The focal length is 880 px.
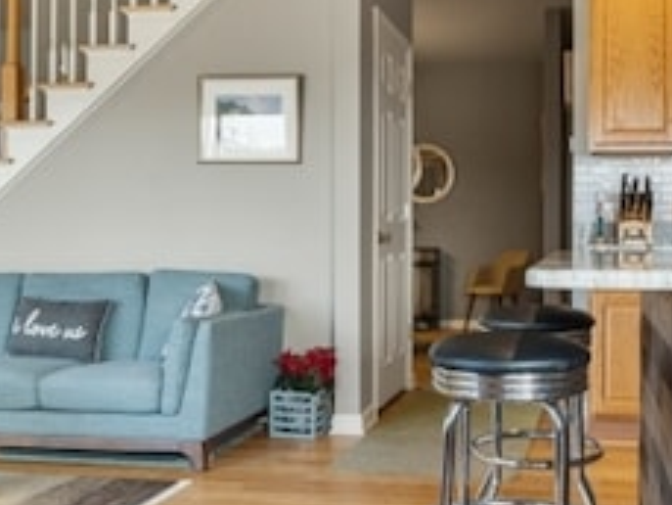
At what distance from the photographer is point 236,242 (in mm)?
4744

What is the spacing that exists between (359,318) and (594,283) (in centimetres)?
309

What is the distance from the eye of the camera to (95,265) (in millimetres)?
4973

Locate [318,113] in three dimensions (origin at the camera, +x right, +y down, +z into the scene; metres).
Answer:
(-0.07, -0.72, 4.57)

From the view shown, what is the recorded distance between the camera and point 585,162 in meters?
4.60

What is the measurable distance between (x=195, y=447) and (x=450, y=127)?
636 centimetres

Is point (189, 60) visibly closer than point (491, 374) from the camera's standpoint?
No

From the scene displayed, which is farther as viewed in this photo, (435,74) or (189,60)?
(435,74)

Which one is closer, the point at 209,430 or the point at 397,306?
the point at 209,430

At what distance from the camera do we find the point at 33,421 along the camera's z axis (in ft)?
13.4

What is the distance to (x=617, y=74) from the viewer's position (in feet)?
13.8

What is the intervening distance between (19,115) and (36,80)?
0.84 ft

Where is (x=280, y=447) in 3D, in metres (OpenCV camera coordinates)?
(-0.24, 0.91, 4.26)

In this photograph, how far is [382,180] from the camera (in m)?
4.96

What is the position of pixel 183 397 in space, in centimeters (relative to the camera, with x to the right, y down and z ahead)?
(-62, 61, 390)

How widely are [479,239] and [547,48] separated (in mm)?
2632

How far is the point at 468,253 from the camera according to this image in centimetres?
943

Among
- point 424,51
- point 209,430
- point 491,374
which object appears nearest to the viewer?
point 491,374

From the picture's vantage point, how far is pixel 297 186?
15.2 feet

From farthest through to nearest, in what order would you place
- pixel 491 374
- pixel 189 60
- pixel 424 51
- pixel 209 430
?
pixel 424 51 > pixel 189 60 > pixel 209 430 > pixel 491 374

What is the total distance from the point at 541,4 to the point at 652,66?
313 centimetres

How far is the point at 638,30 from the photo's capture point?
4.16 meters

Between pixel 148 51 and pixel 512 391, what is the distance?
3.59 metres
